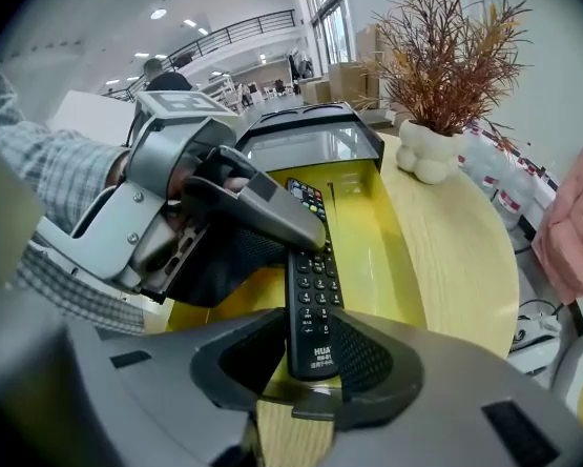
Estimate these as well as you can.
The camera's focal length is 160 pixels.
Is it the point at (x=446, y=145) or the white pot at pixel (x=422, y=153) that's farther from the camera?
white pot at pixel (x=422, y=153)
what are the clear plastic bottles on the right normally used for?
They hold water or other drinks.
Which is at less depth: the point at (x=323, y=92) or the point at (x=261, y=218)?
point at (x=261, y=218)
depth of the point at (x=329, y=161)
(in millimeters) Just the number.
176
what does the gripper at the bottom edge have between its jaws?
a black remote control
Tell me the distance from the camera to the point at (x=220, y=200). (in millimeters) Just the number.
116
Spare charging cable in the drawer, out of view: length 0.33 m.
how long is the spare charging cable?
0.33 m
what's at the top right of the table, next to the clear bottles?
dried plant in a white pot
